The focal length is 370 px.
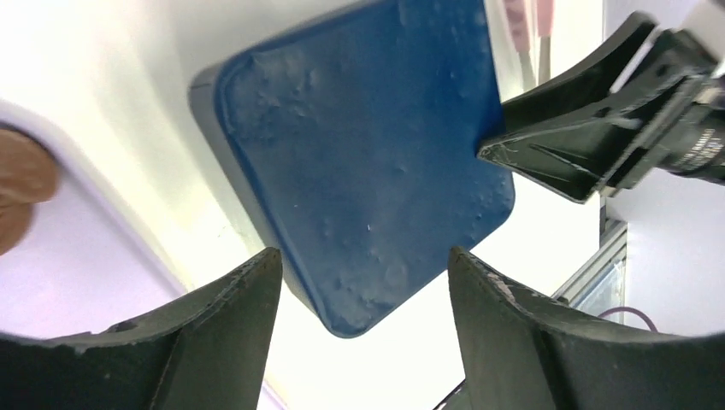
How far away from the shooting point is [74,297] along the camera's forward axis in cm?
19.7

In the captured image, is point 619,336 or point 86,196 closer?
point 619,336

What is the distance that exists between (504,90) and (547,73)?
7.8 centimetres

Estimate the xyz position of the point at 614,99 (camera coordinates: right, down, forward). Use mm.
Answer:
(143, -62, 212)

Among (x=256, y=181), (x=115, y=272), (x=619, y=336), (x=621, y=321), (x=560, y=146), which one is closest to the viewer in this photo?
(x=619, y=336)

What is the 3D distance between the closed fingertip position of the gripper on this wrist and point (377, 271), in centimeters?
9.3

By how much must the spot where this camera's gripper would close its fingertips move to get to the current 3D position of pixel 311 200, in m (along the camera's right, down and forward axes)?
(-0.029, -0.022, 0.054)

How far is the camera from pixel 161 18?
19.3 centimetres

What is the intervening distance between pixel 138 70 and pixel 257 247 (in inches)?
4.94

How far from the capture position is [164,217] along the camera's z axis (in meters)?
0.22

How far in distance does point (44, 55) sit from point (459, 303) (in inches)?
8.42

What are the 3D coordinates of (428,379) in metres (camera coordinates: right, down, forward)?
(0.066, 0.190, 0.402)

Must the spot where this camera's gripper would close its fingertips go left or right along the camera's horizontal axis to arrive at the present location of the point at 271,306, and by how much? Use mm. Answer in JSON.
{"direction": "left", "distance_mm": 31}

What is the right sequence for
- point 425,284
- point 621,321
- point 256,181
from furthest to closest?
point 621,321, point 425,284, point 256,181

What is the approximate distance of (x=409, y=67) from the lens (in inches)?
8.55

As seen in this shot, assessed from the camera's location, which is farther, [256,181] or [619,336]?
[256,181]

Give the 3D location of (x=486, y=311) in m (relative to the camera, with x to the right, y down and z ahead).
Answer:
(0.030, 0.027, 0.095)

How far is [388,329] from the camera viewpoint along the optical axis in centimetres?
34.8

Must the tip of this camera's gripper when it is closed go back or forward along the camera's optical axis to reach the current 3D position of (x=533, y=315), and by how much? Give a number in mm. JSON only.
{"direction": "back", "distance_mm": 72}

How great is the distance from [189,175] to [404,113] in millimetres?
134

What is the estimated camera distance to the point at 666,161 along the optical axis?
23.0 centimetres

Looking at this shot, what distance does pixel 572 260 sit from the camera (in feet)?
1.78

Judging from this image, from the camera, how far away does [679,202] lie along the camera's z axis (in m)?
0.56

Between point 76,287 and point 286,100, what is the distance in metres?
0.15

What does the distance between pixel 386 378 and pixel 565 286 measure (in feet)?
1.11

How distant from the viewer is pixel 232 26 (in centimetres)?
21.4

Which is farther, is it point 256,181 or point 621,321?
point 621,321
